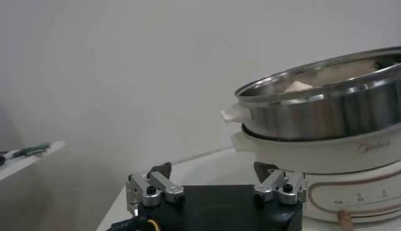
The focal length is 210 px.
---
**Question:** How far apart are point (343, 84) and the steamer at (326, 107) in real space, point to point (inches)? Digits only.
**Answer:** 1.3

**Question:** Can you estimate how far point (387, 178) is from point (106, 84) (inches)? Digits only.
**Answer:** 28.2

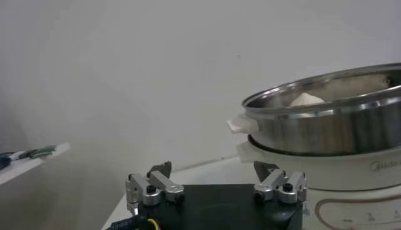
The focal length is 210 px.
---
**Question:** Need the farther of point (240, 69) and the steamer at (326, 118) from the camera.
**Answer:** point (240, 69)

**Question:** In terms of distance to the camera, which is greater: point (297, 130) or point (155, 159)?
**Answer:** point (155, 159)

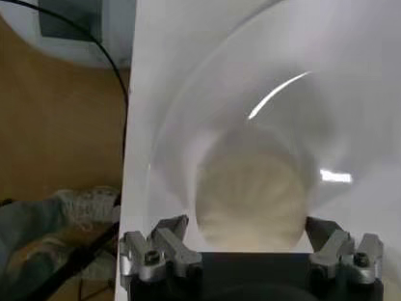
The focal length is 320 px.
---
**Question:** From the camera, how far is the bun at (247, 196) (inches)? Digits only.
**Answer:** 8.8

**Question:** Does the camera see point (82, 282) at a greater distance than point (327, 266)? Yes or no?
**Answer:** yes

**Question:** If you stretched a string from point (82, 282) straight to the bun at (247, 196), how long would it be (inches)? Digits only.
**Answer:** 45.2

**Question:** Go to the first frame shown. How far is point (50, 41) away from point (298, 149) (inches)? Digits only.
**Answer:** 29.9

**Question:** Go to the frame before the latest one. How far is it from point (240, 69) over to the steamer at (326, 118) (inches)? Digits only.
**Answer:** 17.1

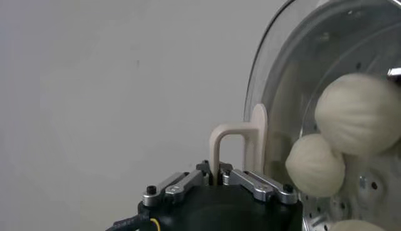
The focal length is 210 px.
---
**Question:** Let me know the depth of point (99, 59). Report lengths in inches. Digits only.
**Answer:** 18.7

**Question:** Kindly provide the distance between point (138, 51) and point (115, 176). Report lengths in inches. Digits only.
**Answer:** 11.8

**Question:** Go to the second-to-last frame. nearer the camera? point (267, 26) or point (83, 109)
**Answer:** point (267, 26)

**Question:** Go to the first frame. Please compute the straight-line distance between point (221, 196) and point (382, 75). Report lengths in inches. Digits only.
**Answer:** 9.6

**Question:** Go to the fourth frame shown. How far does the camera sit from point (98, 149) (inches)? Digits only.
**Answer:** 19.1

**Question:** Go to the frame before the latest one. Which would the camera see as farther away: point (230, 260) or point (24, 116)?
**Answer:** point (24, 116)

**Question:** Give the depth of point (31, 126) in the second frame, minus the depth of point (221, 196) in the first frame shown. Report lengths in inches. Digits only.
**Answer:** 21.4

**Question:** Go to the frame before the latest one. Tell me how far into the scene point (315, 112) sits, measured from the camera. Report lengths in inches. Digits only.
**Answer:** 8.9

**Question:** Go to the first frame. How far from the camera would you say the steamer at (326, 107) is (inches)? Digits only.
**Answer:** 10.4

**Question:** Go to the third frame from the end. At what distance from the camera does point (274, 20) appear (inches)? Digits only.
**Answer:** 25.0

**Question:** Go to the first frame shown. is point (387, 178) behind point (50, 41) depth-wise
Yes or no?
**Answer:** no

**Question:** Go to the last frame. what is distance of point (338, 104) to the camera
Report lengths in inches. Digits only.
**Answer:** 7.4

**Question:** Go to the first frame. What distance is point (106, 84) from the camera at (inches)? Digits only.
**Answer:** 26.5

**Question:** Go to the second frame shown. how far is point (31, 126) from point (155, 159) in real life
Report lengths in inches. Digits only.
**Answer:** 17.4

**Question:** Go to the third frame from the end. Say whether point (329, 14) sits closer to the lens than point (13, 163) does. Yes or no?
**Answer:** no

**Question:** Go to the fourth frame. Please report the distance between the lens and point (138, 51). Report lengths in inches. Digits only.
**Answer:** 18.7

